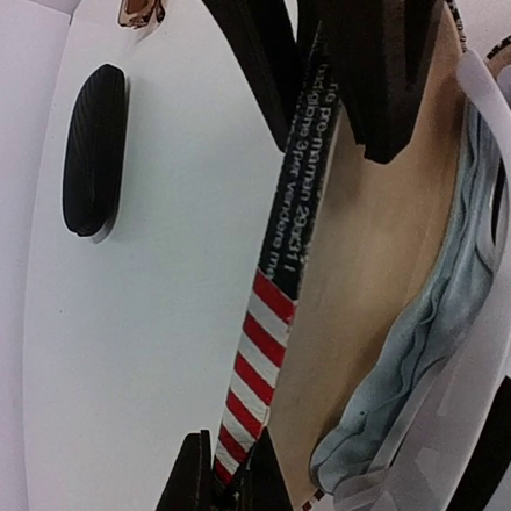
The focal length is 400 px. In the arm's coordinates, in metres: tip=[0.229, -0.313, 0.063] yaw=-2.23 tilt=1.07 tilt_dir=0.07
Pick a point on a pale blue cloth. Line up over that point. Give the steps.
Pale blue cloth: pixel (423, 335)
Spot straight below the gripper: (346, 418)
Gap right in the image: about 0.038 m
Gap up in the image: about 0.028 m
Image right, in the arm's axes = (cos(yaw), sin(yaw)) = (cos(-2.23), sin(-2.23)) = (-0.612, -0.790)
Image up, in the arm's axes = (-sin(yaw), cos(yaw)) = (0.790, -0.612)
Move = gap right * image right + gap up * image up = 0.038 * (-0.612, -0.790) + 0.028 * (0.790, -0.612) = (-0.001, -0.047) m
New position = tip + move = (0.229, -0.313) + (-0.001, -0.047) = (0.228, -0.360) m
Distance to move = sqrt((-0.001)^2 + (-0.047)^2) = 0.047 m
Lined up already (within 0.02 m)? 0.047 >= 0.02, so no
